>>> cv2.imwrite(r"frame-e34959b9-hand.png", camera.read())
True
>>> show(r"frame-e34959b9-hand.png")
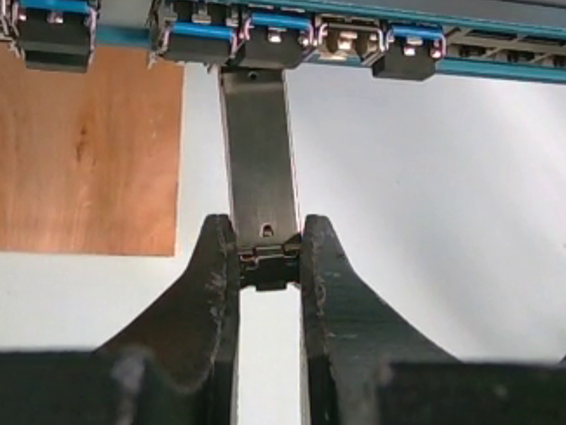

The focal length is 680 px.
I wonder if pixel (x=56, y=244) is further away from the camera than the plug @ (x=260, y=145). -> Yes.
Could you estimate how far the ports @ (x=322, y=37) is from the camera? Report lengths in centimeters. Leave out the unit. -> 12.9
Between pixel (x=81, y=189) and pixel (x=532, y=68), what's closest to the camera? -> pixel (x=532, y=68)
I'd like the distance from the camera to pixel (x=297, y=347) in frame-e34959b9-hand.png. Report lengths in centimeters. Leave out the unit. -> 8.1
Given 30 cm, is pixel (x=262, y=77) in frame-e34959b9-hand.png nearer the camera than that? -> Yes.
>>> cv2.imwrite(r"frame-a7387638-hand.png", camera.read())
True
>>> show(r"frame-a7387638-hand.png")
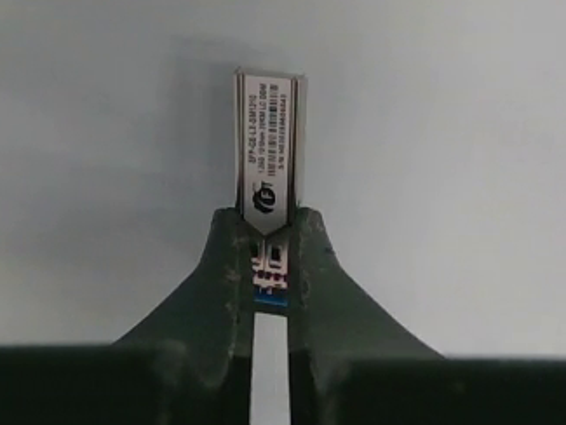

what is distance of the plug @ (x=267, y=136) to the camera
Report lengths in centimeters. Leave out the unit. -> 14.0
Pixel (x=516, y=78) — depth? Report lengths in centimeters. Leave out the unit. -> 13.8
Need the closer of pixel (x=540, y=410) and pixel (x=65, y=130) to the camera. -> pixel (x=540, y=410)
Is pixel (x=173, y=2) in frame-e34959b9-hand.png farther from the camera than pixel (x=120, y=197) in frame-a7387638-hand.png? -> No.
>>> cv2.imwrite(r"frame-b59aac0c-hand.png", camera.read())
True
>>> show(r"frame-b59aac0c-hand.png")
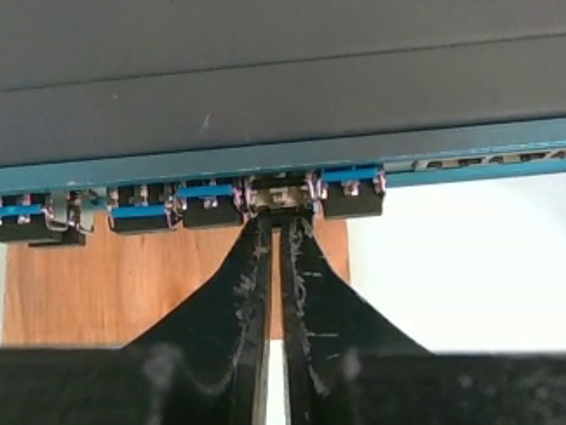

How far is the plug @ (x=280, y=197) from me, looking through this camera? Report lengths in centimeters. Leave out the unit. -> 13.6
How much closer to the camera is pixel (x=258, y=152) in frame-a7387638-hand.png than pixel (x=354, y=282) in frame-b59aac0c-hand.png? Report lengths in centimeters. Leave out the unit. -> 28.5
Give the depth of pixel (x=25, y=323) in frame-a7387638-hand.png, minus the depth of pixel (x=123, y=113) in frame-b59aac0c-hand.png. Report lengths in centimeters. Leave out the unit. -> 5.2
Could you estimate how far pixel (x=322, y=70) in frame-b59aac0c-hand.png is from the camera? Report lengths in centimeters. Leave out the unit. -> 12.8
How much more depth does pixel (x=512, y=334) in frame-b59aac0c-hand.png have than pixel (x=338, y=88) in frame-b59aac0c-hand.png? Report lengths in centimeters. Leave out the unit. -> 28.8
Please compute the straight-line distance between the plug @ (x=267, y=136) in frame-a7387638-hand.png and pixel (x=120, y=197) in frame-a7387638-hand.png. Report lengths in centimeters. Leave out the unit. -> 4.2
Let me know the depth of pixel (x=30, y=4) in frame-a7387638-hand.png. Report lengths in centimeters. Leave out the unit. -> 13.6
